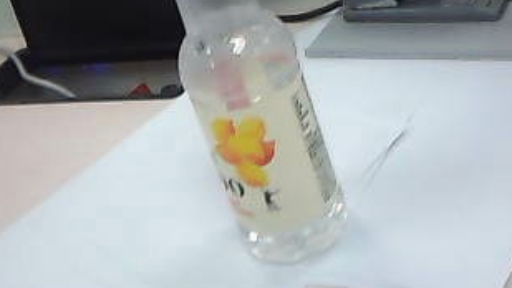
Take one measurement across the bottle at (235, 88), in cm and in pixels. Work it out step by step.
True size: about 5.8 cm
Edge pixels: (194, 104), (298, 65)
Apparent size = sqrt((298 - 194)^2 + (104 - 65)^2) = 111 px
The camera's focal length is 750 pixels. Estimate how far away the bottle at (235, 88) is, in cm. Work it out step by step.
Depth = focal length * true size / apparent size = 750 * 5.8 / 111 = 39.2 cm
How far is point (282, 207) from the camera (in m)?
0.408
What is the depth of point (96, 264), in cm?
47.9
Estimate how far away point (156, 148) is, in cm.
57.9
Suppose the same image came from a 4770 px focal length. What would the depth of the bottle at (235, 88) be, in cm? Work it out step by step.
Depth = focal length * true size / apparent size = 4770 * 5.8 / 111 = 249.2 cm
